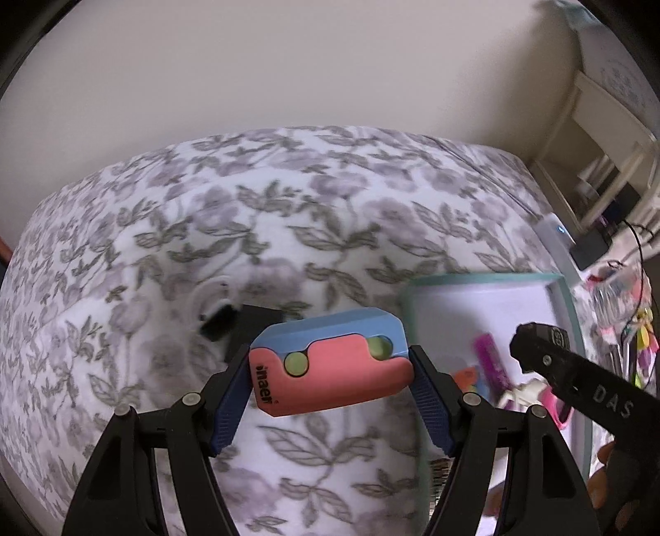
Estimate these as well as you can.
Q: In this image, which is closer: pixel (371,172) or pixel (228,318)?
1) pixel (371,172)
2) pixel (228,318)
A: 2
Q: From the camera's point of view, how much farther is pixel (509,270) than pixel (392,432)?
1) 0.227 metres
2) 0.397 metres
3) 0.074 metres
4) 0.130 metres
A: 3
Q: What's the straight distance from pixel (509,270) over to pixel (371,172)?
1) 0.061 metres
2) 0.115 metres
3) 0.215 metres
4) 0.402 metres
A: 3
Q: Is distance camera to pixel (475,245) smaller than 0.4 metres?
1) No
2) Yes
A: 2
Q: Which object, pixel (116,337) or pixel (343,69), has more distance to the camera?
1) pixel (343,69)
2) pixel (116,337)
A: 1
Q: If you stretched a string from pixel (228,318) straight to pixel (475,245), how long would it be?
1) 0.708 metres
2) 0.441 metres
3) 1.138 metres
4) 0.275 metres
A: 4
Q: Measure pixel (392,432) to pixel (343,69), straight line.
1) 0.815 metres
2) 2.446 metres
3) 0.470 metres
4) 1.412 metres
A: 3
